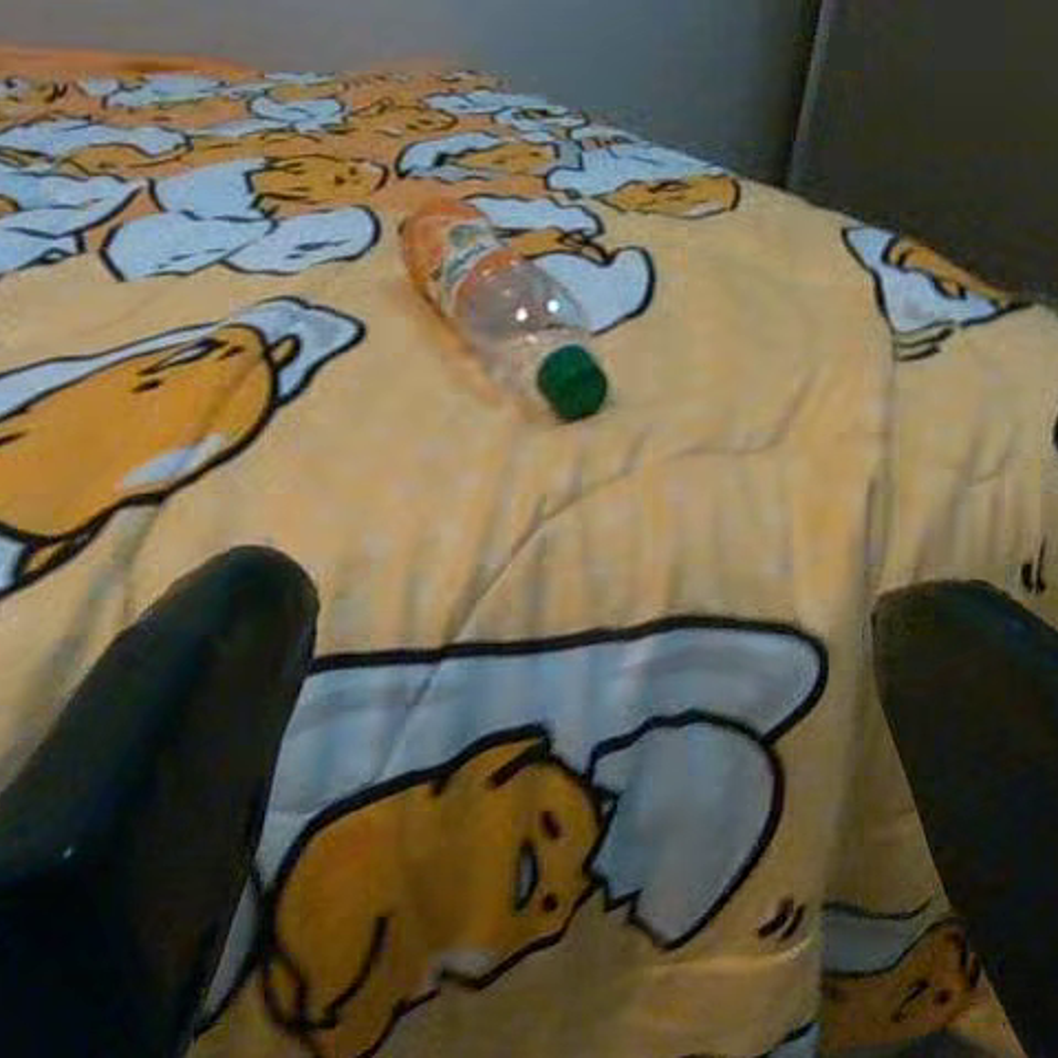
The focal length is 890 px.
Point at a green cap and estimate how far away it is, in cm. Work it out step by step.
Position in the image: (569, 384)
Endpoints: (551, 351), (593, 414)
Span in the image = sqrt((593 - 551)^2 + (414 - 351)^2) = 76 px
Physical span: about 3.5 cm
Depth = focal length * physical span / span in the image = 890 * 3.5 / 76 = 41.0 cm
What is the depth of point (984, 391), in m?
0.420
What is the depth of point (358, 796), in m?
0.291
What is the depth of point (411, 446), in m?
0.365
